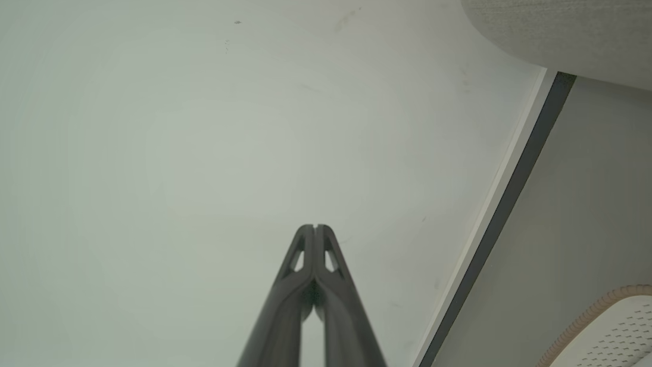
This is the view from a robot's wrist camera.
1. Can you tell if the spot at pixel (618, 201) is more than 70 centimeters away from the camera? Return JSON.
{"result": false}
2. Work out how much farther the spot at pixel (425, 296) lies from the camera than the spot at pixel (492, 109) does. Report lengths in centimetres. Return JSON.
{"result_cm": 21.2}
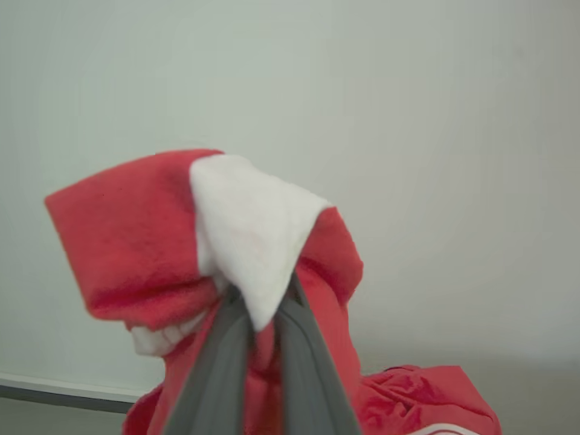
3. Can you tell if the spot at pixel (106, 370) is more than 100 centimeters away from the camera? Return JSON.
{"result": false}
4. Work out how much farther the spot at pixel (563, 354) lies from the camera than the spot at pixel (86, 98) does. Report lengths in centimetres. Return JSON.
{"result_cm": 18.3}
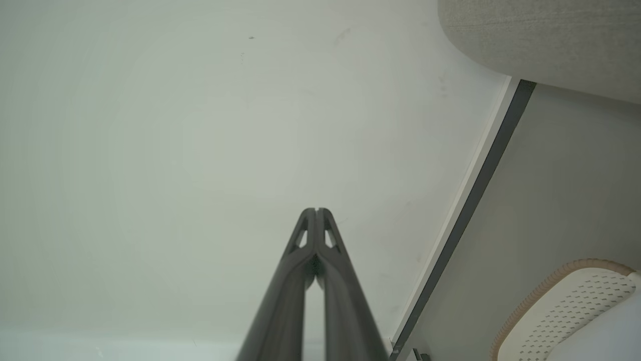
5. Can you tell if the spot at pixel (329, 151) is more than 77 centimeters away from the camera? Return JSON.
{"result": false}
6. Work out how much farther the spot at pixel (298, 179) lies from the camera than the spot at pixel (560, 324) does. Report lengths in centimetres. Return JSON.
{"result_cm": 22.1}
